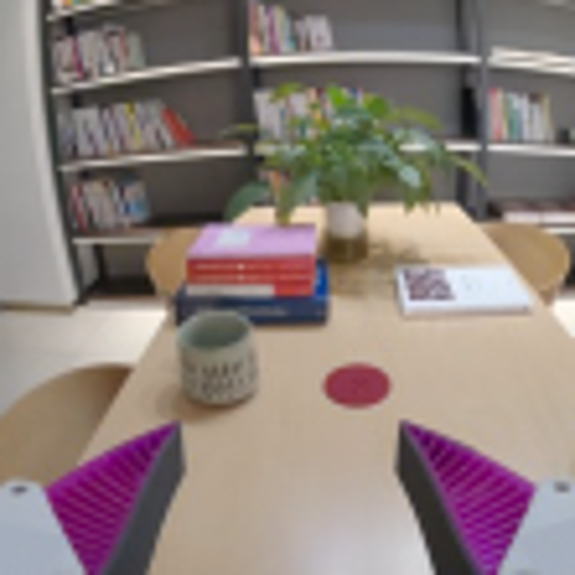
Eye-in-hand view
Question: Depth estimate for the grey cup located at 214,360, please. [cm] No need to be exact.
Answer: 52 cm.

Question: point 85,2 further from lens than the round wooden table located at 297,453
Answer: Yes.

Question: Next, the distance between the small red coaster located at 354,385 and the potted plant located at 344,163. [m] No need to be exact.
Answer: 0.40 m.

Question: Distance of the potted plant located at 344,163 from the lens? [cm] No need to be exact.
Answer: 78 cm.

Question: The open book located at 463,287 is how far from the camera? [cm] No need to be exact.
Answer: 78 cm.

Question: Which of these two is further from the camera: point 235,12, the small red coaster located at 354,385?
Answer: Point 235,12.

